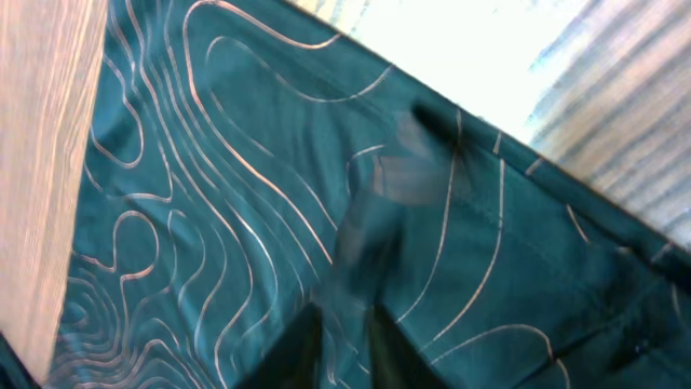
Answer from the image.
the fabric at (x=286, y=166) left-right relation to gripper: left
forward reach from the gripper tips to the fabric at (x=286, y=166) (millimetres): 76
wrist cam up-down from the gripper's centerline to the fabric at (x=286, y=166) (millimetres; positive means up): +17
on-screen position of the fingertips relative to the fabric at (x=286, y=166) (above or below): below
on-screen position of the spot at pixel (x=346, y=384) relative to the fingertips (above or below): below
